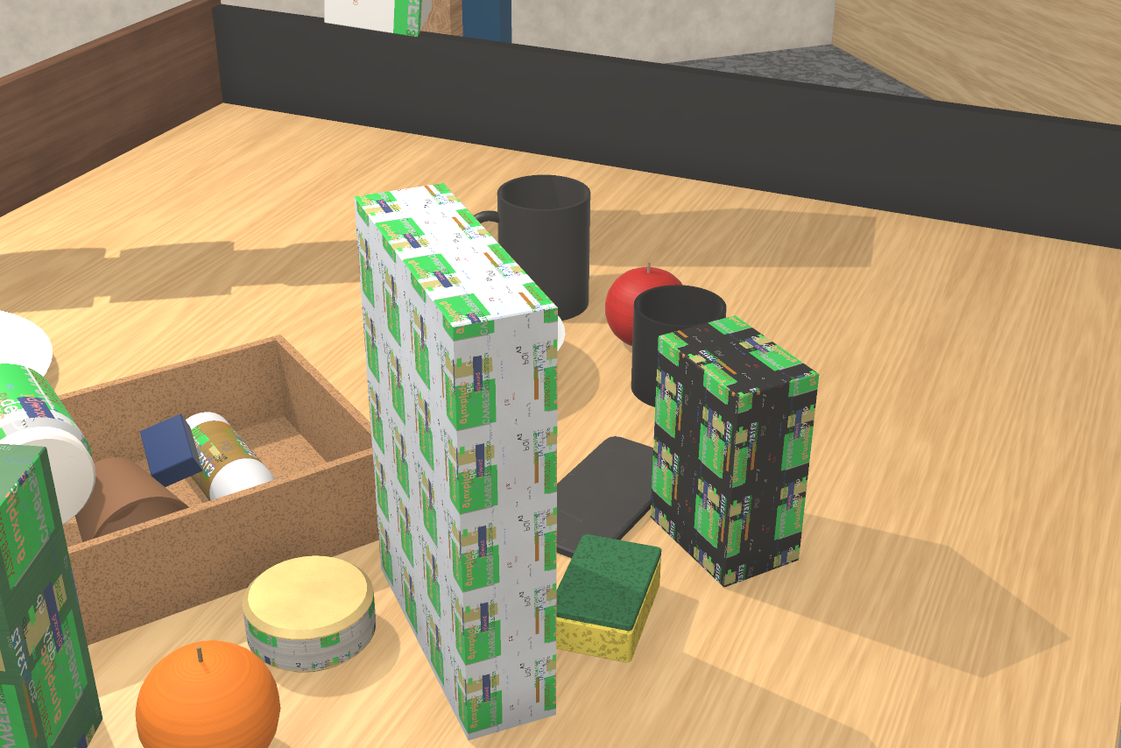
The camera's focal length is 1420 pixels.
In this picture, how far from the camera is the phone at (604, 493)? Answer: About 107.6 cm.
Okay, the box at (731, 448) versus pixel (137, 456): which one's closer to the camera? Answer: The box at (731, 448).
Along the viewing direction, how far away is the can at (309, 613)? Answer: About 91.0 cm.
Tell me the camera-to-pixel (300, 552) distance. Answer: About 100.1 cm.
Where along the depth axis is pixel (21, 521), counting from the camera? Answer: About 75.2 cm.
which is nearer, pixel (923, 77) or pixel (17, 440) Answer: Pixel (17, 440).
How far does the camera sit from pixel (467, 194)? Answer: About 160.4 cm.
